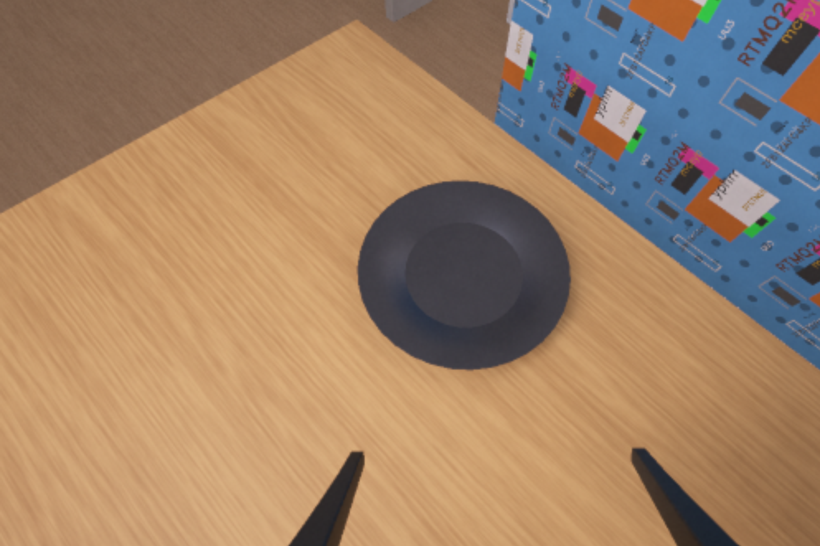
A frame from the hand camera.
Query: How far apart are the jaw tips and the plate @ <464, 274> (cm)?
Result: About 28.5 centimetres.
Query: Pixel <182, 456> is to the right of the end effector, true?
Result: Nope.
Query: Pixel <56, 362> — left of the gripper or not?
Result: Yep.
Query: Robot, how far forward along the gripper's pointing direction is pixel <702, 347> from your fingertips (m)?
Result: About 0.257 metres.
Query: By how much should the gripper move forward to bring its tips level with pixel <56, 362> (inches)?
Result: About 8.5 inches.
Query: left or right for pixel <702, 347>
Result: Right.
